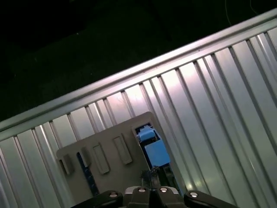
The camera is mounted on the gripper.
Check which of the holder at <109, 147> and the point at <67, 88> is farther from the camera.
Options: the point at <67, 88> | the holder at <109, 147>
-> the point at <67, 88>
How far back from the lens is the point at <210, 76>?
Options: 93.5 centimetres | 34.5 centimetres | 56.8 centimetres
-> 34.5 centimetres
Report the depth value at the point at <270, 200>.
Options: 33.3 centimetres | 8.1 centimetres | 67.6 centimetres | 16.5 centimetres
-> 33.3 centimetres
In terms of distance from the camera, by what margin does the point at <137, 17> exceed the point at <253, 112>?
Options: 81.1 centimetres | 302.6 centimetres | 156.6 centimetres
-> 81.1 centimetres
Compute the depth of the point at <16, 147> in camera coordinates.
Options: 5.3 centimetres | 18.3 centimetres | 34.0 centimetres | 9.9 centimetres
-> 34.0 centimetres
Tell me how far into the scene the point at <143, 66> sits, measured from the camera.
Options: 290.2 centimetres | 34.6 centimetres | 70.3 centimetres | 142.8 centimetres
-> 34.6 centimetres
